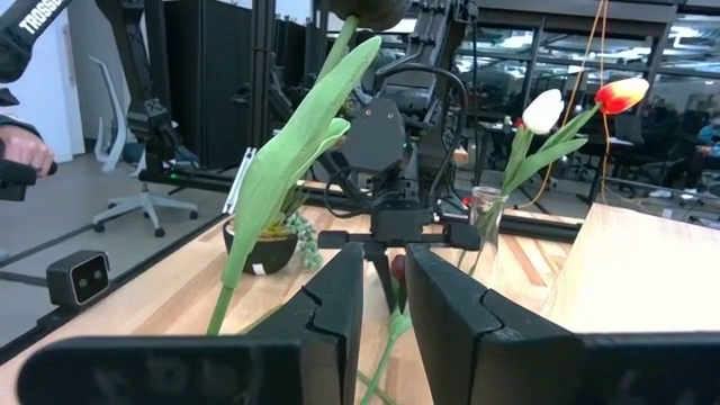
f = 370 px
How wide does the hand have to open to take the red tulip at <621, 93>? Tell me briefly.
It measures about 30 mm.
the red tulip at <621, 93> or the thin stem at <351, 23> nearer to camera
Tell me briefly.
Looks like the thin stem.
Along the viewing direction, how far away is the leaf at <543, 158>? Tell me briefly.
The camera is 407 mm from the leaf at <543, 158>.
